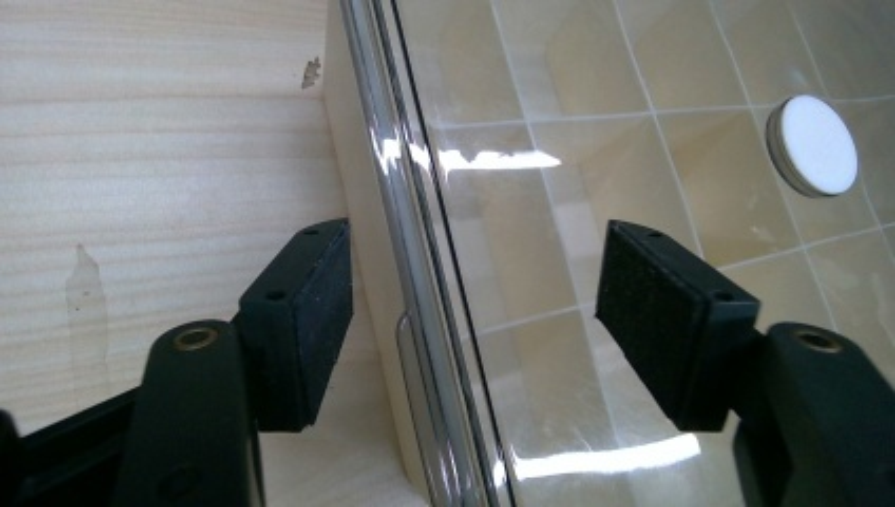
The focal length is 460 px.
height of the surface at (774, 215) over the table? 4.1 cm
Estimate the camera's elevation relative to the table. 17.1 cm
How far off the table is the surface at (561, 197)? 0.0 cm
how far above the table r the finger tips 7.1 cm
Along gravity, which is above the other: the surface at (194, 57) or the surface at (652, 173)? the surface at (652, 173)
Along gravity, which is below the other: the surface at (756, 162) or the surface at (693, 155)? the surface at (693, 155)
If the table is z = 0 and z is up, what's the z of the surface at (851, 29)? 4.2 cm
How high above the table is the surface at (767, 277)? 3.4 cm
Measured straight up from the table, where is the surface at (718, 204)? 2.2 cm
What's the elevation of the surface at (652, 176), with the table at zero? 3.7 cm
